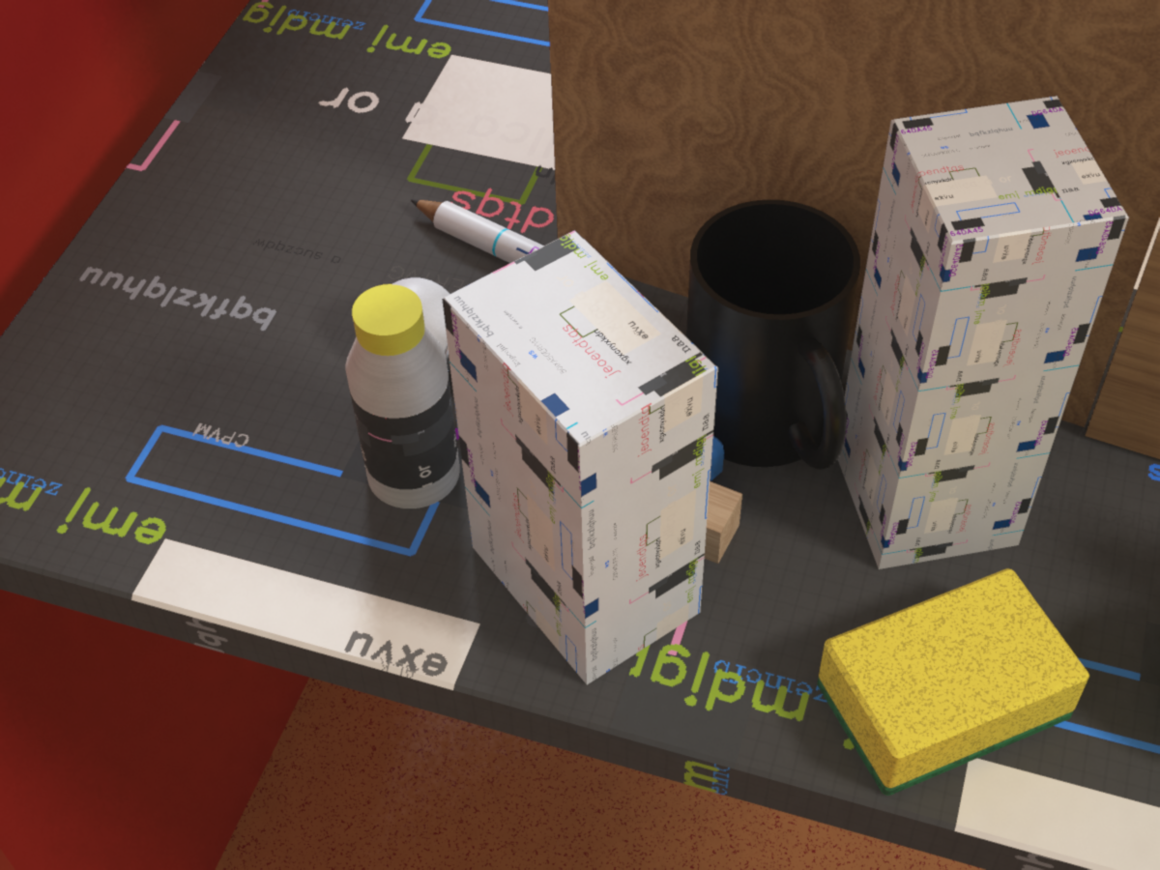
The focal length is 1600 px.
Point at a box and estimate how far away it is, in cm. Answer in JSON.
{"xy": [971, 324], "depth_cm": 60.9}
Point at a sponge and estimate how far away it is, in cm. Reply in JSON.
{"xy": [949, 681], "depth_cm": 65.5}
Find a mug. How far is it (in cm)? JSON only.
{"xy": [774, 349], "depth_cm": 70.6}
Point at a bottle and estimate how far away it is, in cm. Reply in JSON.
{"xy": [401, 399], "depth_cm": 69.9}
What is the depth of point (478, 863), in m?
1.431
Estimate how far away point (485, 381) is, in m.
0.618
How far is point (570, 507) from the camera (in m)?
0.606
